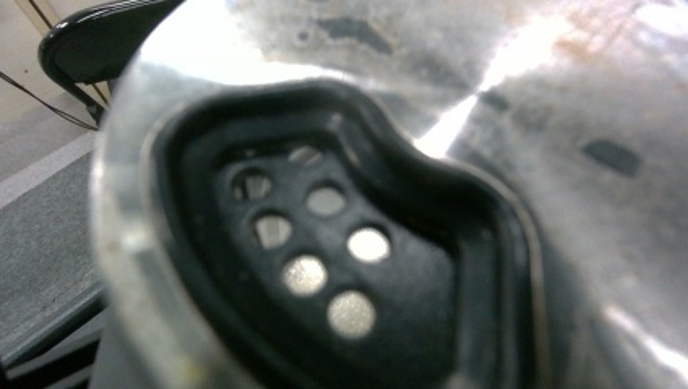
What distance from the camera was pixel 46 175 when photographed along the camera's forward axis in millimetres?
1293

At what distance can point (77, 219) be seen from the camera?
1208 mm

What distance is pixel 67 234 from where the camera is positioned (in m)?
1.179

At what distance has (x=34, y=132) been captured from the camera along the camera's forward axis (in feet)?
4.580

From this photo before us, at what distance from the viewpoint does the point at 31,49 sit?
1173mm

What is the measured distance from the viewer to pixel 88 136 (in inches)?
54.94

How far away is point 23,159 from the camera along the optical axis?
4.345 feet

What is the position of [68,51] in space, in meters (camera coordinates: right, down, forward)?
(-0.539, -0.282, 0.684)

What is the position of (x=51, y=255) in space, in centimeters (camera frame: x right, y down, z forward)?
(-95.7, 19.8, 114.0)

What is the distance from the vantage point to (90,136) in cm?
139.5

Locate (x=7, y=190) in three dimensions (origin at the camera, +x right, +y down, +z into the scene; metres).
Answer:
(-1.207, -0.016, 1.254)

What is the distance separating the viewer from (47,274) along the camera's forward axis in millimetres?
1107
